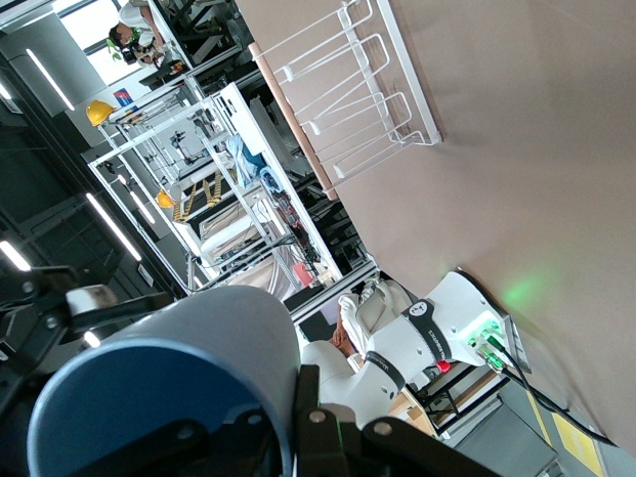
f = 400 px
- Distance from camera to point (603,354): does it exceed 42 centimeters?
- Yes.
- Distance from camera to point (72,392): does it exceed 7 centimeters?
- Yes.
- Distance from camera to point (252,383): does it exceed 20 centimeters?
- No.
- Distance from camera to point (396,375): does it exceed 57 centimeters?
- Yes.
- Distance from camera to point (407,131): does it exceed 100 centimeters?
- No.
- Distance from camera to point (118,364): does it exceed 26 centimeters?
- No.
